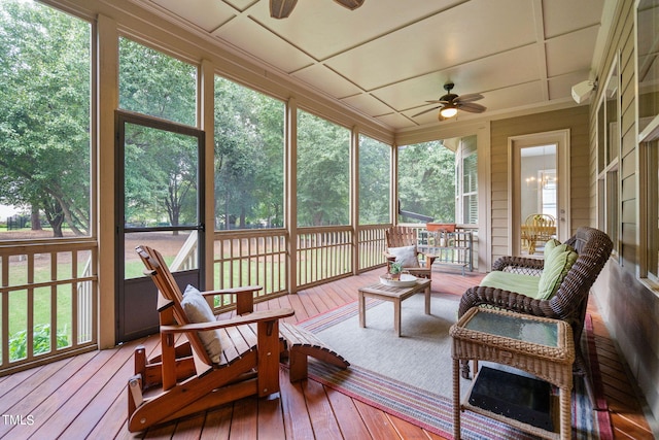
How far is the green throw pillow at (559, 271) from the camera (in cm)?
195.9
